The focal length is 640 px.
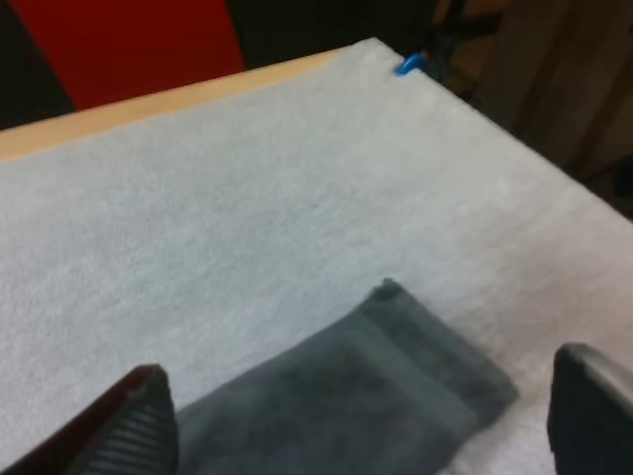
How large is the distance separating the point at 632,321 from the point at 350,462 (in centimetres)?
31.0

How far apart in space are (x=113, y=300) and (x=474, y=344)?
0.29 m

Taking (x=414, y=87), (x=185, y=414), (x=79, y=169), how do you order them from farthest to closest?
1. (x=414, y=87)
2. (x=79, y=169)
3. (x=185, y=414)

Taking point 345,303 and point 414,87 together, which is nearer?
point 345,303

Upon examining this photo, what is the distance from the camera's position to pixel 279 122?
693 millimetres

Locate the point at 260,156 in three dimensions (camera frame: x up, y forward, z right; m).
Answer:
(0.081, 0.646, -0.057)

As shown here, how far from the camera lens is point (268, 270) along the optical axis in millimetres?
538

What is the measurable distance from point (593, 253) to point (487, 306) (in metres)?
0.15

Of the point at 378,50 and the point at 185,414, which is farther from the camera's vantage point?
the point at 378,50

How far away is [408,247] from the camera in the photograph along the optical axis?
592mm

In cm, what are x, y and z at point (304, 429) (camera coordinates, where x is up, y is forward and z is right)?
(-13.0, 43.7, -0.8)

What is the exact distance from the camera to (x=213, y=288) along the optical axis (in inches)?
20.19

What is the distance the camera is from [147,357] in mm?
457

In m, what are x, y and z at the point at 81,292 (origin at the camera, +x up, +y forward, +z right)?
(-0.041, 0.486, -0.175)

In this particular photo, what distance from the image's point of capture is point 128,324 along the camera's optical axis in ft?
1.55

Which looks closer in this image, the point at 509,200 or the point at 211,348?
the point at 211,348

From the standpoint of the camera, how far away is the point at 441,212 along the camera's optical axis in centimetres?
63.8

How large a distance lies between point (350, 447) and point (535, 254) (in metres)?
0.29

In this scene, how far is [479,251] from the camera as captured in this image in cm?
60.5

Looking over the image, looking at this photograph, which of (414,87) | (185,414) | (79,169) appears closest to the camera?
(185,414)

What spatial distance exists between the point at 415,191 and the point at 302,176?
0.384 ft

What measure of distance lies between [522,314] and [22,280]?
1.328 feet

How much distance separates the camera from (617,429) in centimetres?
7.7
